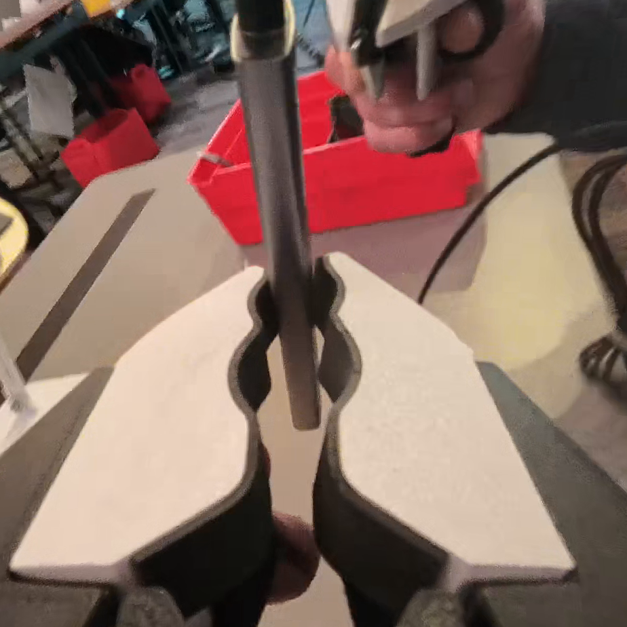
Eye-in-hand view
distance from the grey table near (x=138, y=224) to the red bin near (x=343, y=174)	38.5 cm
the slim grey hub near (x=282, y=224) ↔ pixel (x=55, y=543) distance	6.3 cm
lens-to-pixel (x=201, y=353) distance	9.5 cm
